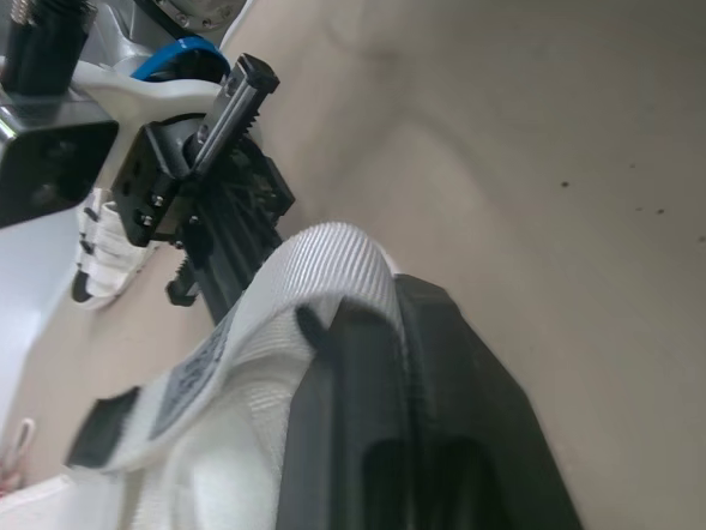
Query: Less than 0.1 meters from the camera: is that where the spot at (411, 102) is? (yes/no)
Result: no
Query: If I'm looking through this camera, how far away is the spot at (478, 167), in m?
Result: That's 0.175 meters.
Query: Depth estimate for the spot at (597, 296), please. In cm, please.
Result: That's 12.3 centimeters.
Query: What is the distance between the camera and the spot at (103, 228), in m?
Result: The camera is 0.401 meters from the spot at (103, 228).
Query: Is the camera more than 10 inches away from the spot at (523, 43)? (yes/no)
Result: no
